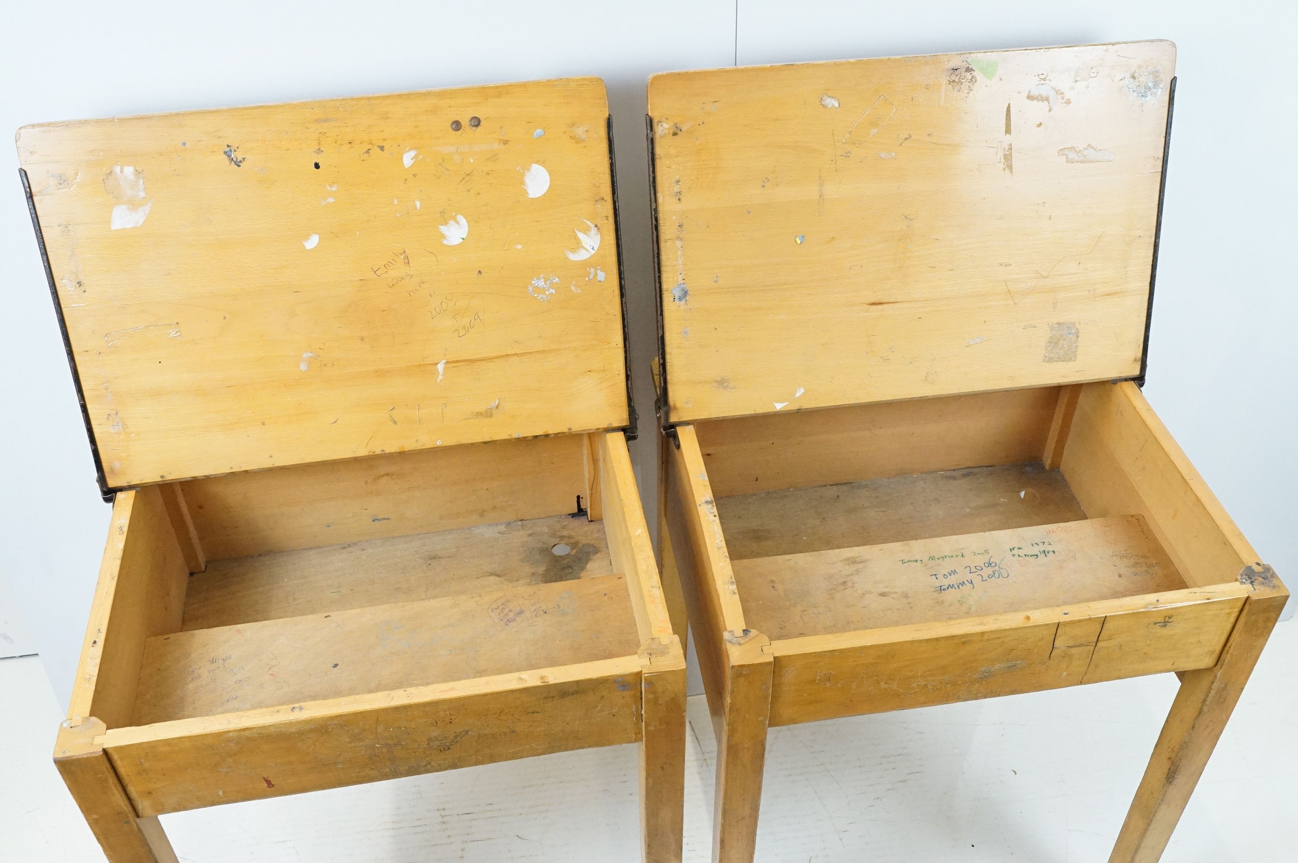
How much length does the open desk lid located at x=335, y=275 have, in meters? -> 0.60 m
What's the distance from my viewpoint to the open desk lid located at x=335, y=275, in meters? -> 1.42 m
